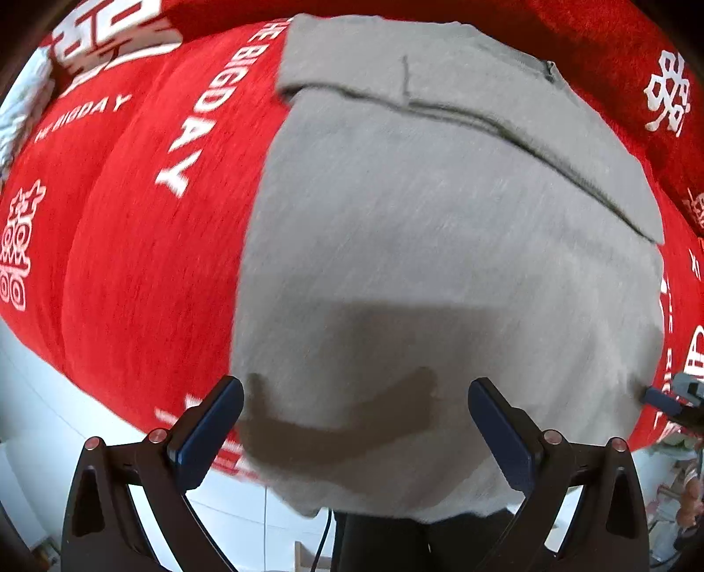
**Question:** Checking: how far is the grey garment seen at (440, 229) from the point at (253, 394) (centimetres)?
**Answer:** 15.0 centimetres

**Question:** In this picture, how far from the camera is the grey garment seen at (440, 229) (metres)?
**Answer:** 0.154 metres

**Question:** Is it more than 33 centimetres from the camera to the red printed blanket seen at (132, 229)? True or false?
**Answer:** False

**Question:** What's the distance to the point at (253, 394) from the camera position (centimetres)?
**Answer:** 14.9 centimetres

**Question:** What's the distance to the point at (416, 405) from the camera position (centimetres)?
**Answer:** 15.2 centimetres

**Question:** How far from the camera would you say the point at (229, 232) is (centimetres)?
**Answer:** 17.4 centimetres

